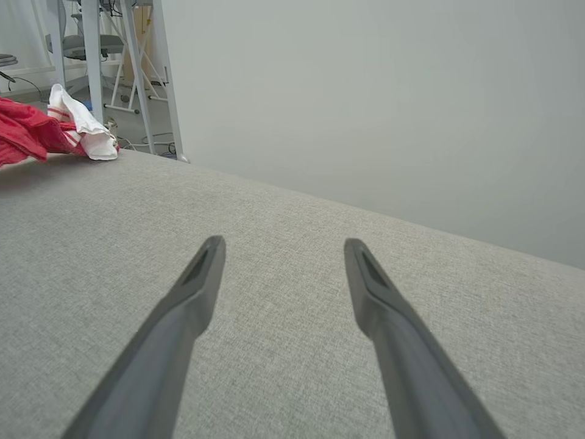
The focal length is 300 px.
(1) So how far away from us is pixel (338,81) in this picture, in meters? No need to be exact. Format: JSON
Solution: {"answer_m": 0.51}
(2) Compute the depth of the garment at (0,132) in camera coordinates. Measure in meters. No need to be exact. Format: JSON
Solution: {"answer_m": 0.29}
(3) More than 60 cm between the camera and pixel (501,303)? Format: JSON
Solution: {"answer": false}
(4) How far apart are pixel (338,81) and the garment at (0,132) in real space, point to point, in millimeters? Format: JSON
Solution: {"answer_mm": 471}
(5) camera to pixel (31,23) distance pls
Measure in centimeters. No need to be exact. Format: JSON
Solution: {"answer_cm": 223}
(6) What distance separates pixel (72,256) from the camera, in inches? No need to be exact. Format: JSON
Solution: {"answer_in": 9}
